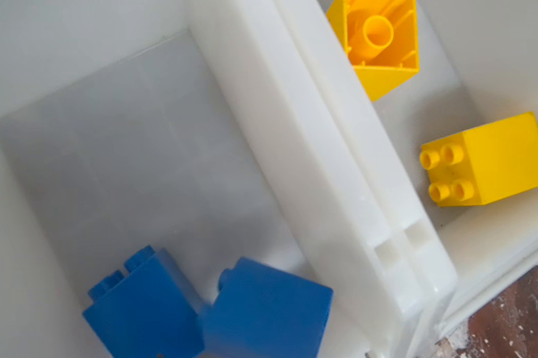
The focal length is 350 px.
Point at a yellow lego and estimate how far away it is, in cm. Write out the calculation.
Position in the image: (487, 163)
Endpoints: (473, 128), (495, 200)
Apparent size = √((495 − 473)² + (200 − 128)²) = 75 px
Real size ≈ 3.1 cm
Distance = focal length × real size / apparent size = 350 × 3.1 / 75 = 14.5 cm
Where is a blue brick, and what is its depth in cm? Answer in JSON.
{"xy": [266, 319], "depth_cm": 11.9}
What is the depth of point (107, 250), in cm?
15.9
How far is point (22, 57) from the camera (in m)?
0.129
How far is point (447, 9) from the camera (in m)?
0.181
